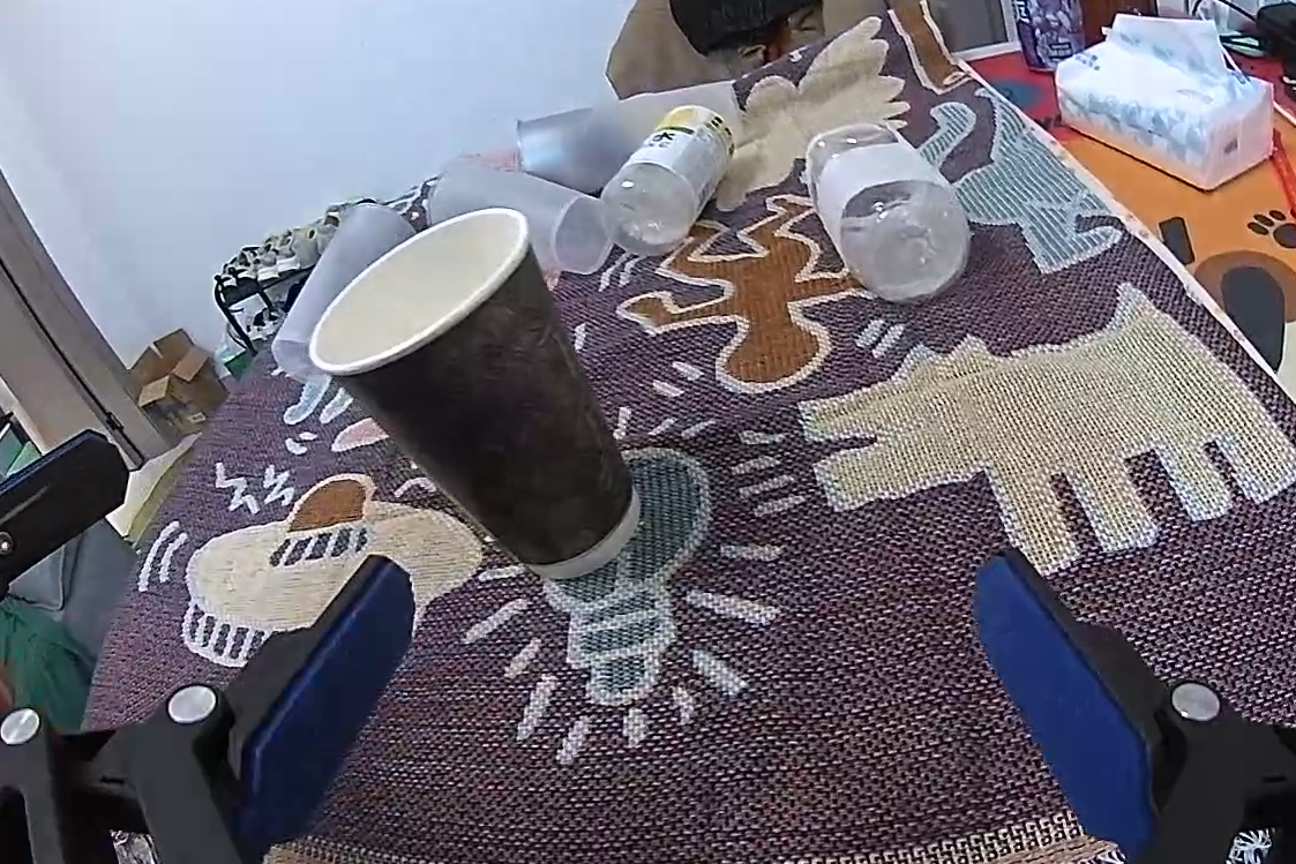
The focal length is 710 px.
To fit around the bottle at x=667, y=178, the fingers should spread 6.0 cm.
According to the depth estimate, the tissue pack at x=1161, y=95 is 34.4 cm from the camera.
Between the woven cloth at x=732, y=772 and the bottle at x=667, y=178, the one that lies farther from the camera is the bottle.
